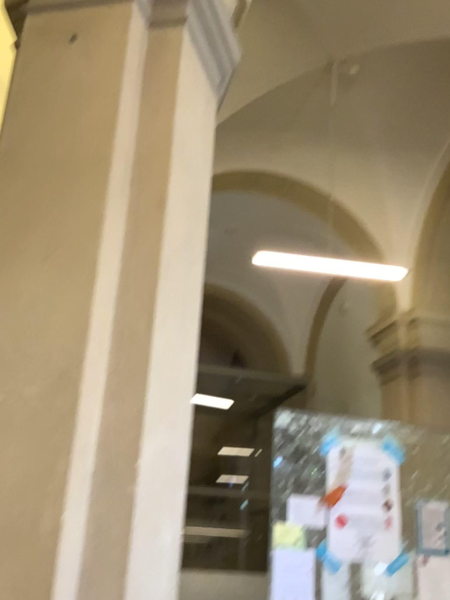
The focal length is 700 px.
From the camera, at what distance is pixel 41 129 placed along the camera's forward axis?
10.2 feet

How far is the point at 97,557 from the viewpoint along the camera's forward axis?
2.51m

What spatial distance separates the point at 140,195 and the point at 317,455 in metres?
1.72

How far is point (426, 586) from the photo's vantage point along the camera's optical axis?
3.72 metres

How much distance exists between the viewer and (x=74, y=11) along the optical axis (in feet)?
10.9

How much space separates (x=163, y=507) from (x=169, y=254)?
3.44ft

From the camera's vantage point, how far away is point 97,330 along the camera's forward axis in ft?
9.16

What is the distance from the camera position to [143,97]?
321cm

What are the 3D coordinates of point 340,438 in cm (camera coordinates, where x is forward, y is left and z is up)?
(387, -64, -77)

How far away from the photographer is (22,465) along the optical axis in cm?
252

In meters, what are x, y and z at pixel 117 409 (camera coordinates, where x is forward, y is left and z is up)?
(2.74, 0.42, -0.42)

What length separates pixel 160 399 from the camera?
2894 millimetres

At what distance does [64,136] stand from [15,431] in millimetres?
1276

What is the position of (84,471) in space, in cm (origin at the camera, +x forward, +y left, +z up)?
(260, 52, -63)

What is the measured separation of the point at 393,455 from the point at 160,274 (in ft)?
6.04

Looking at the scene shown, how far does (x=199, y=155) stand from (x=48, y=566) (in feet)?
6.62

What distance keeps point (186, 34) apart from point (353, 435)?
2285mm

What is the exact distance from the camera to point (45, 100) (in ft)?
10.4
